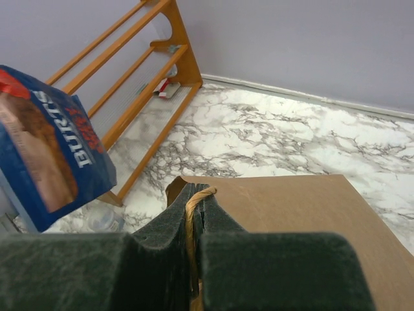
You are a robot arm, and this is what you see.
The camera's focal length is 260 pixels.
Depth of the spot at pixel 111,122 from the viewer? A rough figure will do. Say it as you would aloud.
Sixty-eight centimetres

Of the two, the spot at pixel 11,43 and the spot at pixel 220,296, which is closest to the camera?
The spot at pixel 220,296

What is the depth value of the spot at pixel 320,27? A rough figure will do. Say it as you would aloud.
Fifty-six centimetres

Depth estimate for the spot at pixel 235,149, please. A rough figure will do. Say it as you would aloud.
Sixty-five centimetres

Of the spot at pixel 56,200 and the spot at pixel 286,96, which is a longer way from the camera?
The spot at pixel 286,96

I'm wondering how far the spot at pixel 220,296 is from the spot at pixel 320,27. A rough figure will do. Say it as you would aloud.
Sixty-six centimetres

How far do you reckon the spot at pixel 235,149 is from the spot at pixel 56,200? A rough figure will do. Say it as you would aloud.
Forty-nine centimetres

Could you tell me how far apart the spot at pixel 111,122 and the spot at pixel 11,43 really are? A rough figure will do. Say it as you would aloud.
Thirty centimetres

